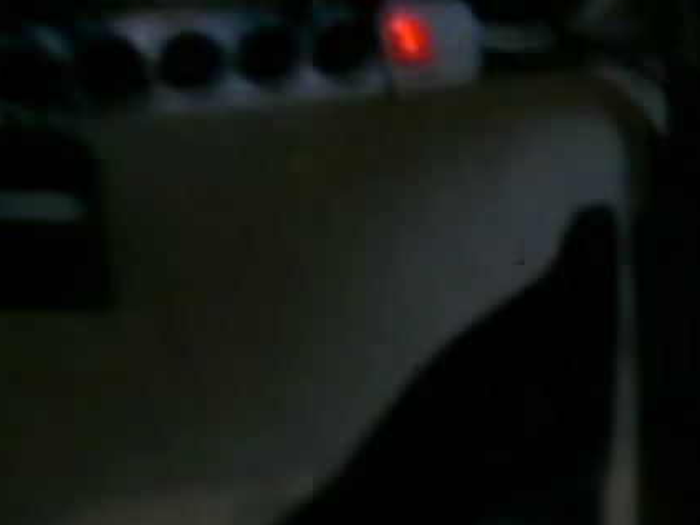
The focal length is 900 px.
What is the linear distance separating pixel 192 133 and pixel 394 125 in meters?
0.13

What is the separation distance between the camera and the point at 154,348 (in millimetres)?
701

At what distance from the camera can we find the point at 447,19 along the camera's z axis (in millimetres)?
552

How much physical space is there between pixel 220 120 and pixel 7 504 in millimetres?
329

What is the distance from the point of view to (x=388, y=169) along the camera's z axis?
64.7 cm

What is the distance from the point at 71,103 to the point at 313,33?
151mm

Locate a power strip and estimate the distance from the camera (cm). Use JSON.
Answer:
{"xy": [202, 50], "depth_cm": 58.3}

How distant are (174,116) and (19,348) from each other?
196 millimetres

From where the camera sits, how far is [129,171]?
0.66m

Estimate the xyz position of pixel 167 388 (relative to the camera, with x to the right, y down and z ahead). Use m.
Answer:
(-0.121, 0.092, 0.711)

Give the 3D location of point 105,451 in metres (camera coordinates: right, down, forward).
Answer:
(-0.167, 0.139, 0.731)

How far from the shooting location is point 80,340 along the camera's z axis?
2.299 ft

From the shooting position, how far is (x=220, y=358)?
0.70 metres

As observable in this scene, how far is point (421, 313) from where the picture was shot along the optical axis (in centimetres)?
68.0

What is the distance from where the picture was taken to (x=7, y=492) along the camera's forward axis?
0.75 m
